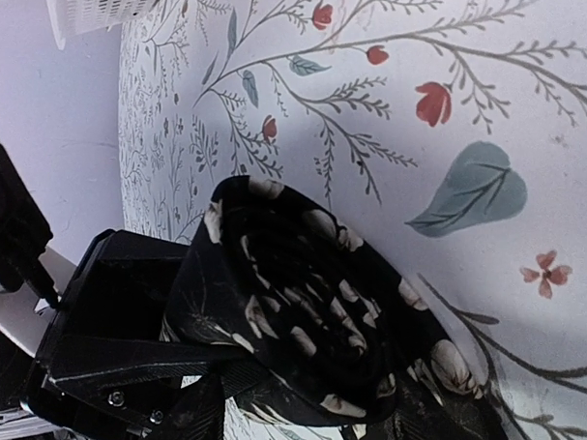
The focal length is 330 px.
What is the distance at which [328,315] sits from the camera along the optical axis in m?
0.085

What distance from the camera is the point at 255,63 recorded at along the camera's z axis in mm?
140

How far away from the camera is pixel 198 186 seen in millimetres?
216

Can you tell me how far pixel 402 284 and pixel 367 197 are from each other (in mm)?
28

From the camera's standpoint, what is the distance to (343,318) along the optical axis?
0.283ft

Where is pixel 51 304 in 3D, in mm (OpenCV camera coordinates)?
(-111, 39, 121)

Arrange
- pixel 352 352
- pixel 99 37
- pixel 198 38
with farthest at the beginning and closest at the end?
pixel 99 37 → pixel 198 38 → pixel 352 352

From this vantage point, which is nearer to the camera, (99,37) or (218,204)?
(218,204)

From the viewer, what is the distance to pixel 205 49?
186mm

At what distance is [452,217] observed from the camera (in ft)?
0.251

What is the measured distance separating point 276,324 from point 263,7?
0.133 meters

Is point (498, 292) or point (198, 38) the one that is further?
point (198, 38)

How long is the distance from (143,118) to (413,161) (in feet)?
1.177

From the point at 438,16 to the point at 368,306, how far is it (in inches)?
3.22

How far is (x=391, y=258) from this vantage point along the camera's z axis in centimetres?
9.4

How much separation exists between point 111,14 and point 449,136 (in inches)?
13.37

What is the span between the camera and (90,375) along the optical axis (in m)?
0.087

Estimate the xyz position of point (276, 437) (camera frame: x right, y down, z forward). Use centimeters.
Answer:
(-1.2, 14.1, 18.3)

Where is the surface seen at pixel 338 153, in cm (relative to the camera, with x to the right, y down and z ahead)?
(1.5, -2.2, 10.6)

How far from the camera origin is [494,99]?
0.203 ft

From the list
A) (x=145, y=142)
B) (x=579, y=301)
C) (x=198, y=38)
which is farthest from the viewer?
(x=145, y=142)

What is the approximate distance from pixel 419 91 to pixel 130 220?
0.571 metres

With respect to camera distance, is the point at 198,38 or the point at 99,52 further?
the point at 99,52
